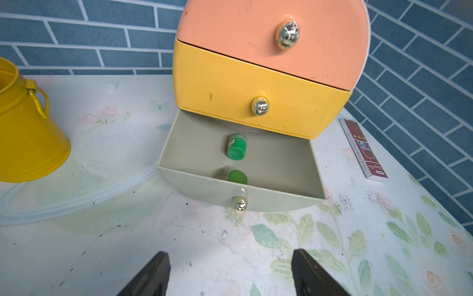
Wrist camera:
[request] Would moving the gripper 100 mm in its pointing direction leave it still before the pulled-out grey drawer at pixel 278,164? (Y/N)
[reply] Y.
[request] Would moving the gripper 350 mm in its pointing direction leave it still before the green paint can at pixel 237,142? (Y/N)
[reply] N.
[request] Would moving the gripper 93 mm in its pointing direction leave it still before the metal knob at pixel 260,104? (Y/N)
[reply] Y.
[request] The gripper should point straight at the metal knob at pixel 260,104. How far must it move in each in-plane direction?
[reply] Go 37 mm to the right and 51 mm up.
[request] How far must I translate sideways so my jaws align with the green paint can at pixel 237,142?
[reply] 11 mm to the right or so.
[request] To center the gripper on the pulled-out grey drawer at pixel 278,164, go left or right?
[reply] Right, as far as I can tell.
